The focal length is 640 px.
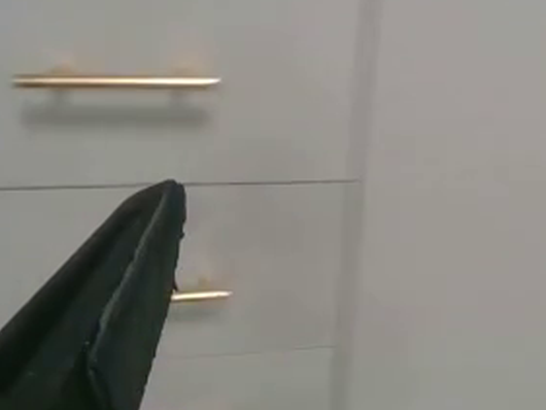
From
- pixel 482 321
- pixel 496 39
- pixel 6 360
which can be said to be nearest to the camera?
pixel 6 360

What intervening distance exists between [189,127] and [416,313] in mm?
338

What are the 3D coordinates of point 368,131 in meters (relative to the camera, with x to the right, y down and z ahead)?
(0.087, -0.067, 0.572)

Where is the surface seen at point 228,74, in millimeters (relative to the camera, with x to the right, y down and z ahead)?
(-35, -106, 532)

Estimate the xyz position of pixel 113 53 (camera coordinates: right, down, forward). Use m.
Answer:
(-0.119, -0.116, 0.515)

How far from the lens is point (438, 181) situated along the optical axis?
61.1cm

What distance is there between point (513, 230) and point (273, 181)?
27.1cm

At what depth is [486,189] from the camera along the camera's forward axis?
62.2cm

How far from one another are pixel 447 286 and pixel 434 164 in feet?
0.548

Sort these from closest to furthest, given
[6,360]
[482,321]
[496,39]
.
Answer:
1. [6,360]
2. [496,39]
3. [482,321]

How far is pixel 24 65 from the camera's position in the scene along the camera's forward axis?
0.515 meters

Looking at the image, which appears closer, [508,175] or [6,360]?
[6,360]

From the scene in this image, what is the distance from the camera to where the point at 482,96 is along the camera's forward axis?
56.1cm

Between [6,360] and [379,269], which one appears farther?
[379,269]

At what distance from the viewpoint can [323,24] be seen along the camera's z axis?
511 millimetres

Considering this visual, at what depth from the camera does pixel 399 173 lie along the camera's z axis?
0.601 meters

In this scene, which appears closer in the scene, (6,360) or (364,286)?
(6,360)

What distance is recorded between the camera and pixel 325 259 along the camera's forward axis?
652mm

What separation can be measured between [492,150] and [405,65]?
5.29 inches

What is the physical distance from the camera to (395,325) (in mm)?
715

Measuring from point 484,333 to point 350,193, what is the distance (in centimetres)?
28.4

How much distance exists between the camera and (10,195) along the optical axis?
0.575 m

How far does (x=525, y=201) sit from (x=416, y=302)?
16.7 centimetres
